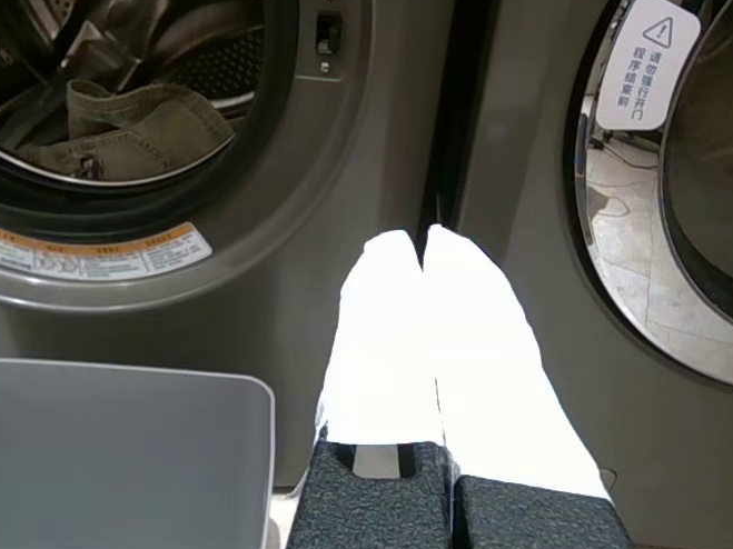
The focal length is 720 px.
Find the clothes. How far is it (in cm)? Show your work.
Pixel: (131, 132)
Opposite edges: (125, 181), (128, 92)
Span in pixels = √((128 − 125)² + (181 − 92)²) = 89 px
Real span ≈ 9.9 cm
Distance from the camera = focal length × real span / span in pixels = 720 × 9.9 / 89 = 80.1 cm
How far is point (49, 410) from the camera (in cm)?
68.9
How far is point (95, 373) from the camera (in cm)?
66.4
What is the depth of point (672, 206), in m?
0.611
